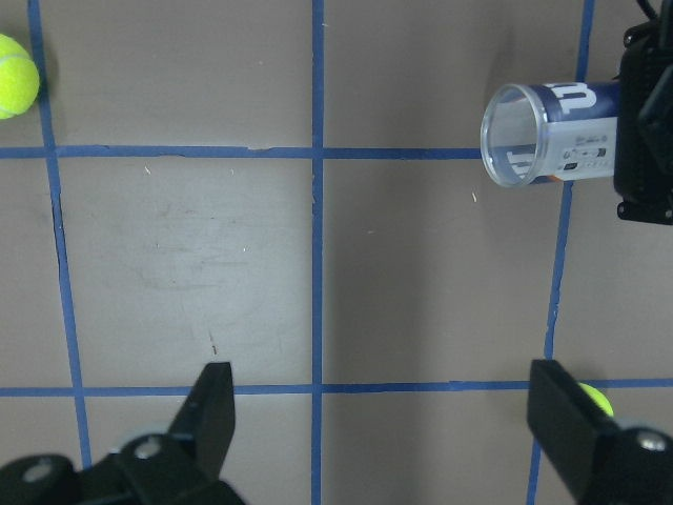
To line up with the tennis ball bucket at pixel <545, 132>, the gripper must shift right.
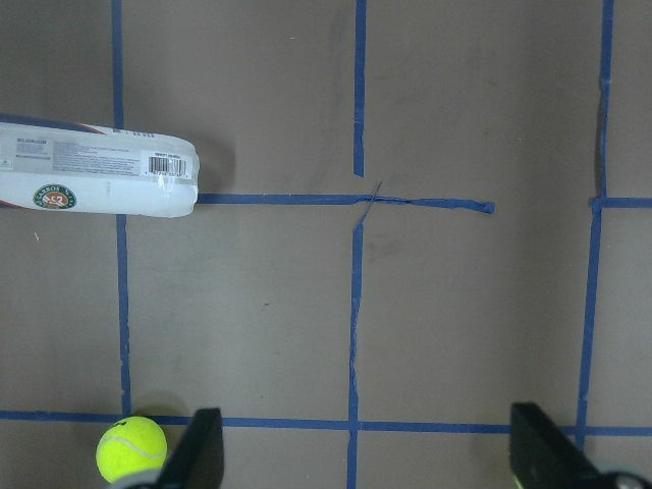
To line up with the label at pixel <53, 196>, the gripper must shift left.
